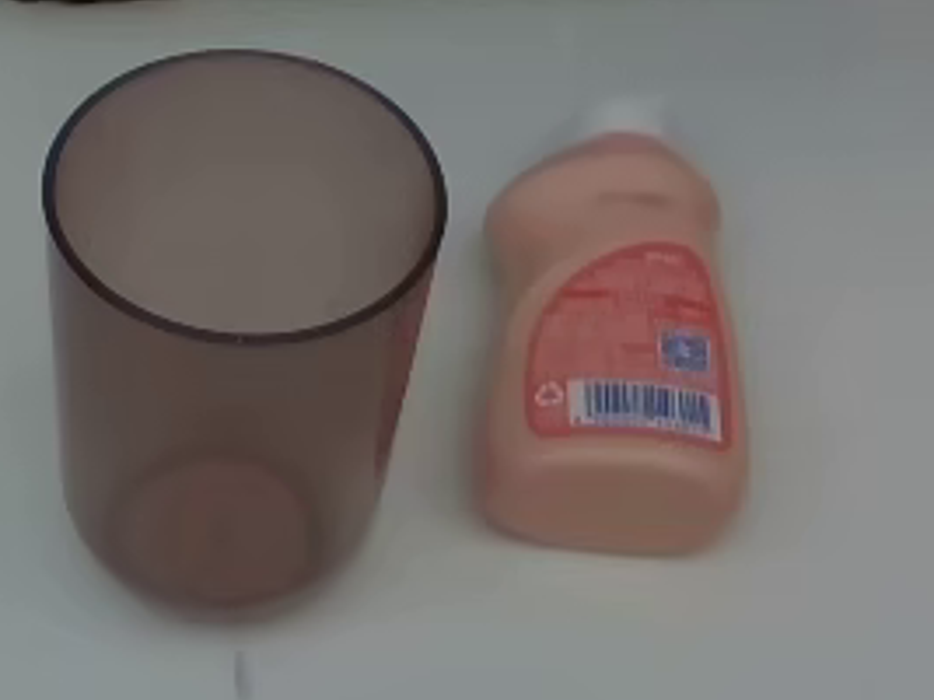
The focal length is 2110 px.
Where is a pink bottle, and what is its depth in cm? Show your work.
Location: (613, 439)
Opposite edges: (501, 341), (732, 341)
Span in the image = 732 - 501 = 231 px
Real span ≈ 4.7 cm
Distance = focal length * real span / span in the image = 2110 * 4.7 / 231 = 42.9 cm
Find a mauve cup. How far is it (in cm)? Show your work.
Location: (243, 201)
Opposite edges: (246, 54), (246, 610)
Span in the image = 610 - 54 = 556 px
Real span ≈ 10.8 cm
Distance = focal length * real span / span in the image = 2110 * 10.8 / 556 = 41.0 cm
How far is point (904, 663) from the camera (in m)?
0.424
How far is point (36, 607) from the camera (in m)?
0.422
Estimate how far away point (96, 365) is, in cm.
36.1
